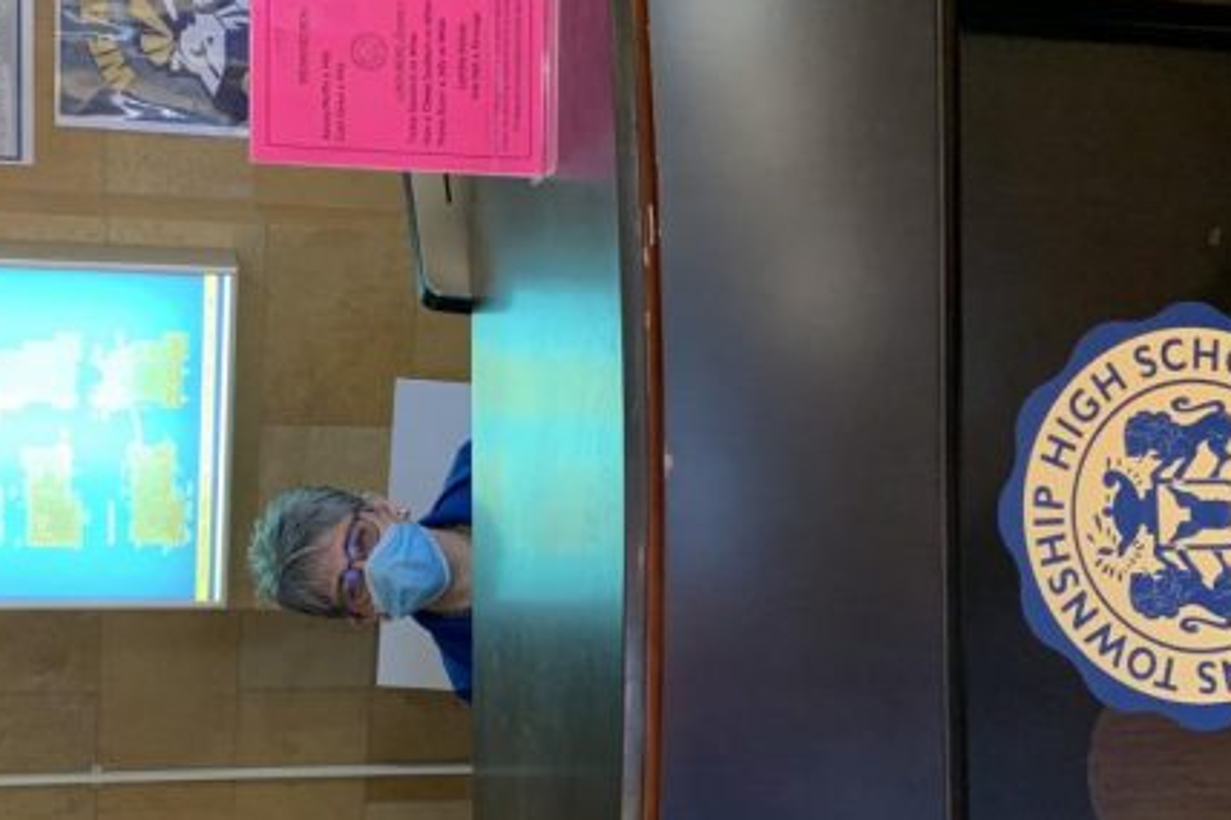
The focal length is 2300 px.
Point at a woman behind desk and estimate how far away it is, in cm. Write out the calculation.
Pixel: (375, 559)
Endpoints: (254, 530), (470, 585)
Span in the image = √((470 − 254)² + (585 − 530)²) = 223 px
Actual span ≈ 31.8 cm
Depth = focal length × actual span / span in the image = 2300 × 31.8 / 223 = 328.0 cm
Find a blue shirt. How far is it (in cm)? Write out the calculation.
Pixel: (458, 620)
Endpoints: (455, 691), (458, 447)
Span in the image = √((458 − 455)² + (691 − 447)²) = 244 px
Actual span ≈ 36.7 cm
Depth = focal length × actual span / span in the image = 2300 × 36.7 / 244 = 345.9 cm
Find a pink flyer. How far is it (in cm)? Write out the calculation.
Pixel: (398, 50)
Endpoints: (251, 27), (545, 73)
Span in the image = √((545 − 251)² + (73 − 27)²) = 298 px
Actual span ≈ 29.3 cm
Depth = focal length × actual span / span in the image = 2300 × 29.3 / 298 = 226.1 cm
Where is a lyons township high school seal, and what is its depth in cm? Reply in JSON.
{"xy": [1195, 516], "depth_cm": 227.7}
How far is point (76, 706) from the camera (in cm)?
368.4
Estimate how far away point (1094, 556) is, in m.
2.25
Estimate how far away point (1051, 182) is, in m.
2.25
